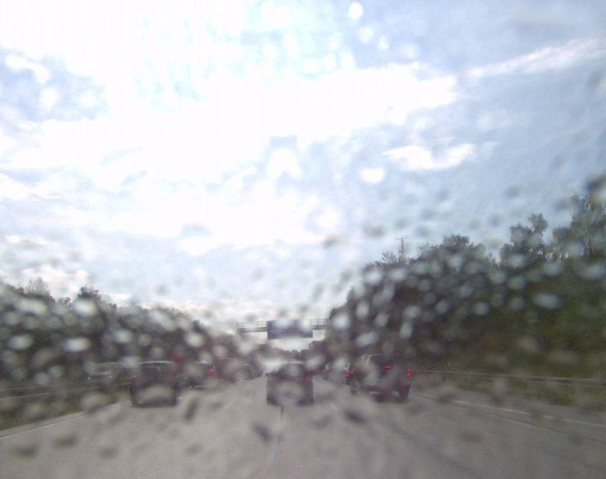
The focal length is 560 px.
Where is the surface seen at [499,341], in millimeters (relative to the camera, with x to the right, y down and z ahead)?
(15945, 8223, 45367)

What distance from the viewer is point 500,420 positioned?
13.4 m

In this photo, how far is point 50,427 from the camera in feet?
43.2

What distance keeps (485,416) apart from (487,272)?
43.2 m

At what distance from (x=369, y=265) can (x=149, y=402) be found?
207ft

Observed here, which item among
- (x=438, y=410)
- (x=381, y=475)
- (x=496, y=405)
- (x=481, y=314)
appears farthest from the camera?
(x=481, y=314)

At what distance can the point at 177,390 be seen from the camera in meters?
20.0

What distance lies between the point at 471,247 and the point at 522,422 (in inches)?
1696

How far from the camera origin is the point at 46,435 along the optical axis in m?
11.6

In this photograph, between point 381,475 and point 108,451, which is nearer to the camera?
point 381,475

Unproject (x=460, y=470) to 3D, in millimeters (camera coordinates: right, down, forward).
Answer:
(2145, 3059, 7198)

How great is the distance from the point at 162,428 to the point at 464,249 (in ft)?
152

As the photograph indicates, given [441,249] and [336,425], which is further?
[441,249]

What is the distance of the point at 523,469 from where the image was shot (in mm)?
7305

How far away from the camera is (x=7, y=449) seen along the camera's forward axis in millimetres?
9618

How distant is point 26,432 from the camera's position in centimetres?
1210

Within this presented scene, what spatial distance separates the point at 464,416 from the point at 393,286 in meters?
62.6

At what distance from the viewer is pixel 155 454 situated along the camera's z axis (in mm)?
8918

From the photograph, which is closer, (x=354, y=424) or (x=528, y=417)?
(x=354, y=424)

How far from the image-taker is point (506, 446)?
9238mm

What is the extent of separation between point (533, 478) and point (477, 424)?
6.07m

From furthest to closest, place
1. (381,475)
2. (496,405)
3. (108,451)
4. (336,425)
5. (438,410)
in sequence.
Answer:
(496,405), (438,410), (336,425), (108,451), (381,475)

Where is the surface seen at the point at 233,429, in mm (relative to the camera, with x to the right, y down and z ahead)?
(-1570, 4255, 12218)
